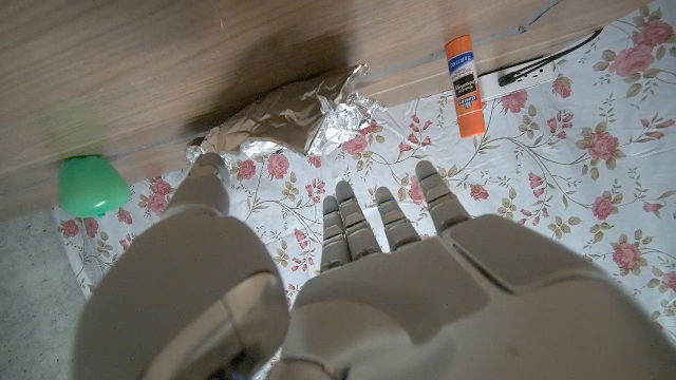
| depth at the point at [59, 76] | 150 millimeters |
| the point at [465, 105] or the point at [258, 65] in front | the point at [258, 65] |
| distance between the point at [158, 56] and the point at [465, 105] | 293 millimeters |
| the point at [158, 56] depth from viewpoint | 156 millimeters |
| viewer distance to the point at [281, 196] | 630 millimeters |
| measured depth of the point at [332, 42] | 201 millimeters |
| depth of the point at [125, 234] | 694 millimeters |
